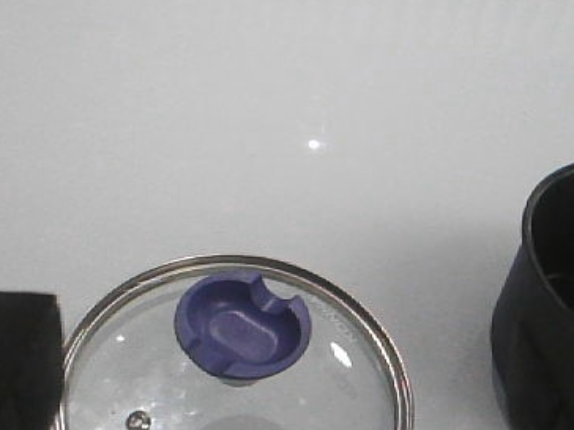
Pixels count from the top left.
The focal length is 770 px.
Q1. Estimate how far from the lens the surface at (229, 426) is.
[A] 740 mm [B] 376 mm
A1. [B] 376 mm

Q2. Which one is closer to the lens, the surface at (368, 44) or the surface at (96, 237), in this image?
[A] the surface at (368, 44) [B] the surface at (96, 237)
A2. [B] the surface at (96, 237)

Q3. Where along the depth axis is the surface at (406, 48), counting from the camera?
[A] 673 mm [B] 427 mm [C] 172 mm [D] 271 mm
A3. [A] 673 mm

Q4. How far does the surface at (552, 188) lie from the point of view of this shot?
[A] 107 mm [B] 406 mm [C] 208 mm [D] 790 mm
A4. [B] 406 mm

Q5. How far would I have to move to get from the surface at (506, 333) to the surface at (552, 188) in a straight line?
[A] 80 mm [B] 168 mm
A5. [A] 80 mm

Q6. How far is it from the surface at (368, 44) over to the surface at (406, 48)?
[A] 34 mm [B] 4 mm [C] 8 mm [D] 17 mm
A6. [A] 34 mm

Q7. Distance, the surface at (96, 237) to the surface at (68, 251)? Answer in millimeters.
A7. 19 mm.

